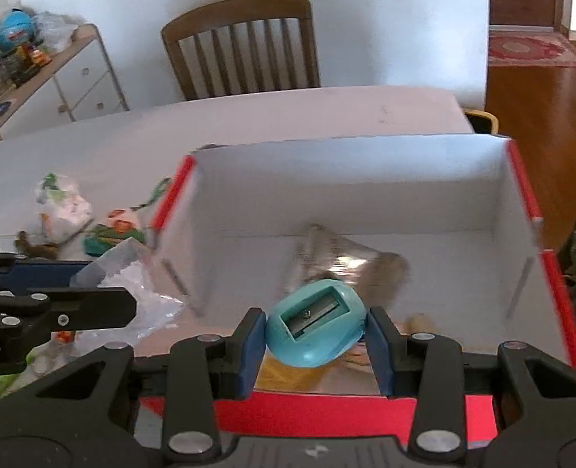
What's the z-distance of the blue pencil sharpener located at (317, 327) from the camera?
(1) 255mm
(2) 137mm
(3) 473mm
2

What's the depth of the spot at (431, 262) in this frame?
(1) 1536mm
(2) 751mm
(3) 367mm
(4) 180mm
3

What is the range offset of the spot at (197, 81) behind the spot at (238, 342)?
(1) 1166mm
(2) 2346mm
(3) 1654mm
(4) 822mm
1

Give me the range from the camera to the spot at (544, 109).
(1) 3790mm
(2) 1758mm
2

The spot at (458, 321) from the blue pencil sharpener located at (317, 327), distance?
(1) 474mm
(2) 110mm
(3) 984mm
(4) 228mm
4

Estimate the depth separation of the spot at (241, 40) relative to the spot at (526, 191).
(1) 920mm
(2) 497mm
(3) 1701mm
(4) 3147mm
1

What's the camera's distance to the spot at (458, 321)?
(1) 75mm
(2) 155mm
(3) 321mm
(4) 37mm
3

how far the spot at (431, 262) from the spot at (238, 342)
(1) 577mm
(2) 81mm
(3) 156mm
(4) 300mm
4

